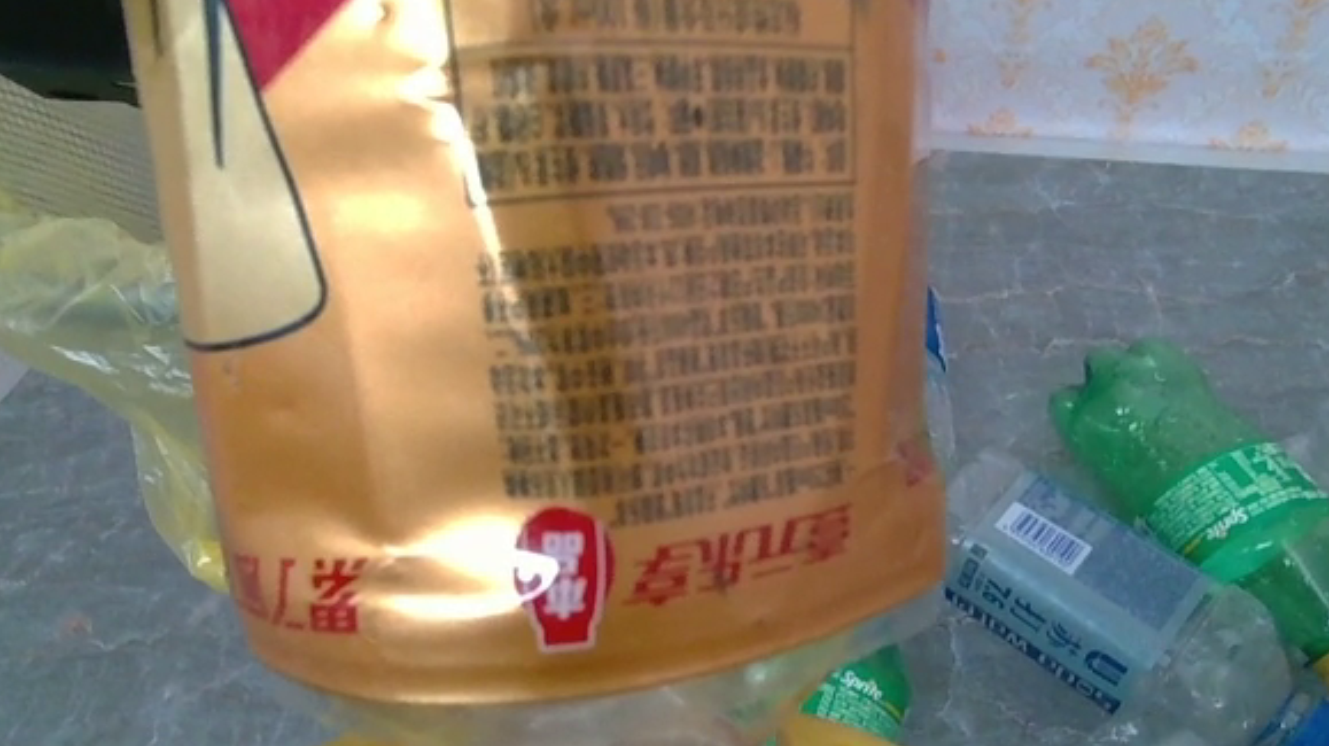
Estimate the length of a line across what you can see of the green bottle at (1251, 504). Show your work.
Physical size: about 5.3 cm
Endpoints: (1195, 562), (1293, 461)
Apparent size = sqrt((1293 - 1195)^2 + (562 - 461)^2) = 141 px
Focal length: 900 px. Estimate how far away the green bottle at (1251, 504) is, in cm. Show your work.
Distance = focal length * physical size / apparent size = 900 * 5.3 / 141 = 33.8 cm
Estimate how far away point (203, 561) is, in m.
0.262
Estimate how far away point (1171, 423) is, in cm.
36.2
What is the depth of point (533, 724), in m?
0.056
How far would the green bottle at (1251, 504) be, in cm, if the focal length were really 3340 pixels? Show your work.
Distance = focal length * physical size / apparent size = 3340 * 5.3 / 141 = 125.5 cm
